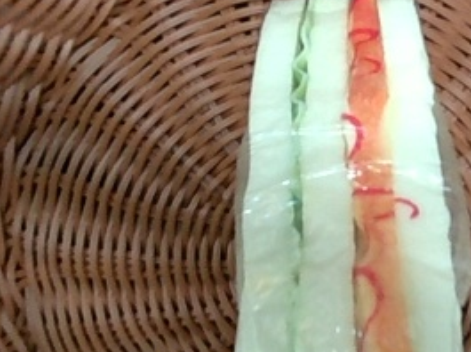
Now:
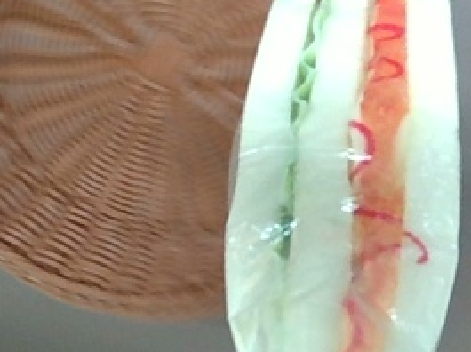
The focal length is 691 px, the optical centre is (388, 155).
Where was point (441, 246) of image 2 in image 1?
moved
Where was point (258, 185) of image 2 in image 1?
moved
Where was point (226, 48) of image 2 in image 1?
hidden
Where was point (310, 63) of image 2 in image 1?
moved
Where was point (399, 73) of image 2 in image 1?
moved
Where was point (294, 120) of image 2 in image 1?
moved
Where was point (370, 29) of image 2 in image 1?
moved
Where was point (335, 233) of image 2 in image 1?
moved
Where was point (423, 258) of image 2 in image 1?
moved
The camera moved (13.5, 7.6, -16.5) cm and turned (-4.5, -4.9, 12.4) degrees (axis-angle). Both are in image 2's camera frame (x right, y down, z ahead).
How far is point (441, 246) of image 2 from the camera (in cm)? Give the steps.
Same point in image 1: it moved, so can't triangulate
Estimated depth ~ 13.9 cm
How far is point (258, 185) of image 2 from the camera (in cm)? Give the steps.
Same point in image 1: it moved, so can't triangulate
Estimated depth ~ 14.7 cm
